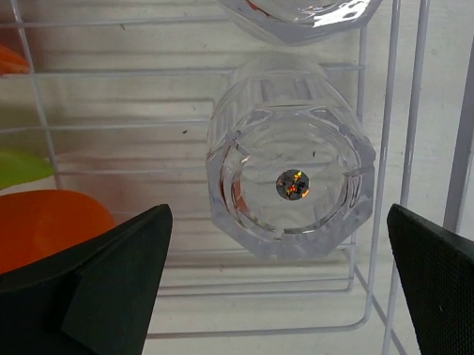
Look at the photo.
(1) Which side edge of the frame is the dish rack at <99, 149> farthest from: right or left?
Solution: Right.
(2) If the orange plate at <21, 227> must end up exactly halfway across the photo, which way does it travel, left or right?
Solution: Right.
